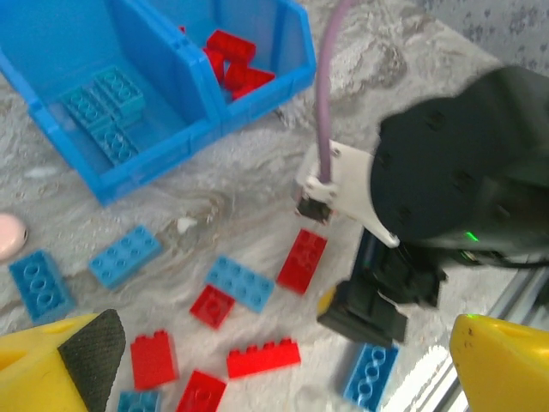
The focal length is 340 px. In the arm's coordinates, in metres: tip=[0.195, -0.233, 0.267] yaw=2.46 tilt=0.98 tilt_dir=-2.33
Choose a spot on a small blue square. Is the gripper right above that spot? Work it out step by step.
Small blue square: pixel (149, 398)
Going straight down, the gripper lands at: (254, 380)
Offset right in the picture ≈ -0.086 m
Offset up in the picture ≈ -0.016 m
Picture right, in the arm's axes = (cos(yaw), sin(yaw)) = (cos(2.46), sin(2.46)) = (-0.777, 0.630)
Picture up, in the arm's axes = (-sin(yaw), cos(yaw)) = (-0.630, -0.777)
Move = offset right × picture right + offset up × picture up = -0.086 × (-0.777, 0.630) + (-0.016) × (-0.630, -0.777) = (0.077, -0.042) m
Target = tip + move = (0.195, -0.233) + (0.077, -0.042) = (0.272, -0.275) m
Length of the move = √(0.077² + (-0.042)²) = 0.088 m
Lined up (within 0.02 m)? 0.088 ≥ 0.02, so no
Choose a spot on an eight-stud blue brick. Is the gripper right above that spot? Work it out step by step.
Eight-stud blue brick: pixel (246, 287)
Going straight down, the gripper lands at: (254, 380)
Offset right in the picture ≈ -0.011 m
Offset up in the picture ≈ 0.081 m
Picture right, in the arm's axes = (cos(yaw), sin(yaw)) = (cos(2.46), sin(2.46)) = (-0.777, 0.630)
Picture up, in the arm's axes = (-sin(yaw), cos(yaw)) = (-0.630, -0.777)
Move = offset right × picture right + offset up × picture up = -0.011 × (-0.777, 0.630) + 0.081 × (-0.630, -0.777) = (-0.042, -0.070) m
Target = tip + move = (0.195, -0.233) + (-0.042, -0.070) = (0.153, -0.303) m
Length of the move = √((-0.042)² + (-0.070)²) = 0.082 m
Lined up (within 0.02 m)? 0.082 ≥ 0.02, so no
